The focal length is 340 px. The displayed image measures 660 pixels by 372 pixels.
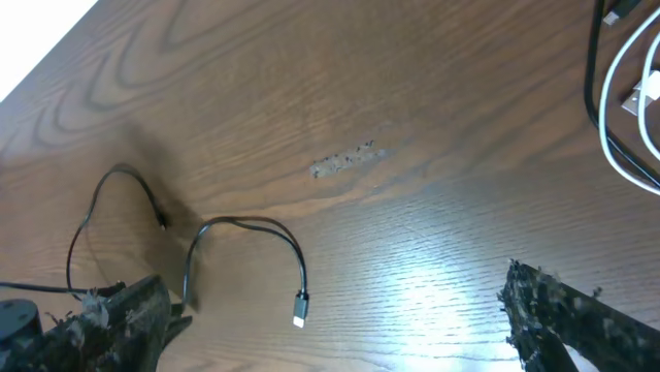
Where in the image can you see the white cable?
[604,114]

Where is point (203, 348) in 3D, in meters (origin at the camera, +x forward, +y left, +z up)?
(0.492, 0.182, -0.242)

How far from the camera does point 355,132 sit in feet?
1.025

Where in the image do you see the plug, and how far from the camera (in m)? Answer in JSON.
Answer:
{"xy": [298, 308], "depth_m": 0.387}

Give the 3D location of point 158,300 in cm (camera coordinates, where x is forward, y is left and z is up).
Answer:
(9.0, 4.6, -3.1)

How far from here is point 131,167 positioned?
19.13 inches

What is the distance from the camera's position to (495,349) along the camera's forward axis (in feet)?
0.955

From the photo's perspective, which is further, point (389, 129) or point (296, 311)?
point (296, 311)

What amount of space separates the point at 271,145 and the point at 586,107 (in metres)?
0.273

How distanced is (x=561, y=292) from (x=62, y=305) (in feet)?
2.929

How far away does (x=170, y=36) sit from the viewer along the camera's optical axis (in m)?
0.397

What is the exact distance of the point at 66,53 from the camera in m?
0.504

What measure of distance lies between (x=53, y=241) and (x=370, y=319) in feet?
2.177

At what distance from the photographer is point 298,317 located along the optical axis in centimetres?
39.0

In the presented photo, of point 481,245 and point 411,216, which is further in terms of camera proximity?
point 411,216

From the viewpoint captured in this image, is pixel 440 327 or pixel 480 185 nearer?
pixel 480 185

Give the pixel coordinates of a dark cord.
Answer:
[590, 62]

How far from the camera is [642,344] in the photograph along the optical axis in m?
0.057

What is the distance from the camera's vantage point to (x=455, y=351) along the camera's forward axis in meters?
0.310

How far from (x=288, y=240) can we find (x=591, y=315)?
0.325m
